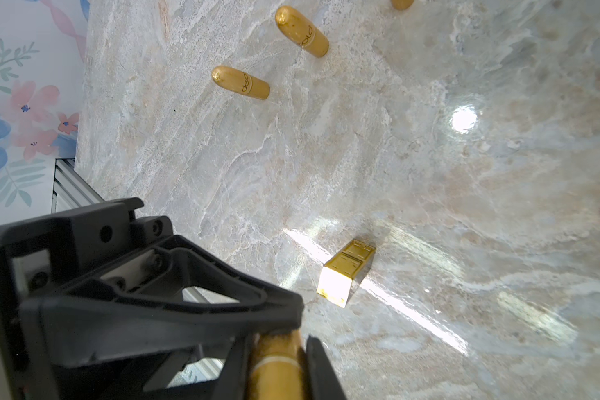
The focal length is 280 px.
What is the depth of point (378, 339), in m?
0.26
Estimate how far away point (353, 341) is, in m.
0.28
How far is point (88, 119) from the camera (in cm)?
50.2
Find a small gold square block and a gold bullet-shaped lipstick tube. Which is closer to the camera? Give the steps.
Small gold square block: pixel (348, 266), depth ~ 21.3 cm
Gold bullet-shaped lipstick tube: pixel (234, 80), depth ~ 24.7 cm
Depths: 21.3 < 24.7
Closer: small gold square block
